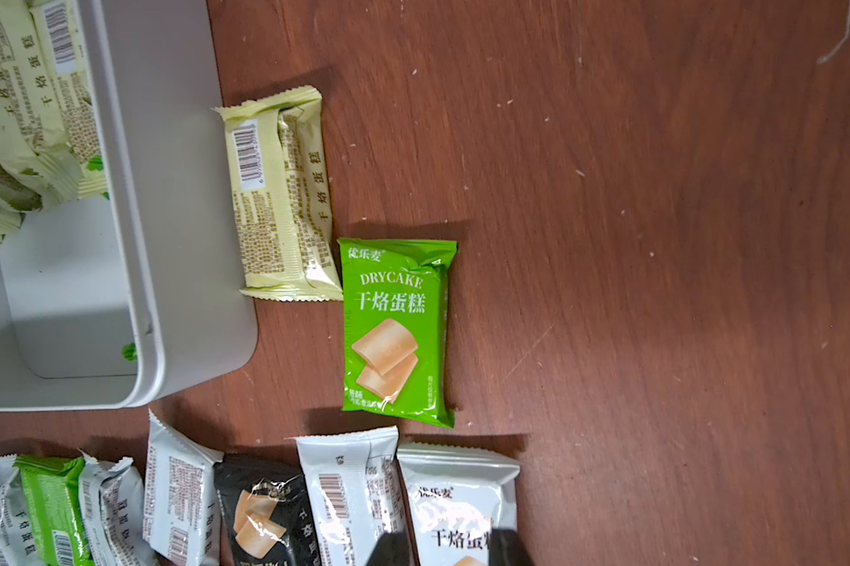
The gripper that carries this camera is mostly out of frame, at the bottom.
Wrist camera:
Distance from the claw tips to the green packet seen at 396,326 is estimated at 9.5 cm.
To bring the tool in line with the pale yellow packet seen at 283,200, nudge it left.
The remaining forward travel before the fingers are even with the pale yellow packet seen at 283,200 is 11.7 cm.
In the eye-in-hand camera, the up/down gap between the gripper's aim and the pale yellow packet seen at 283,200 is 4.7 cm up.
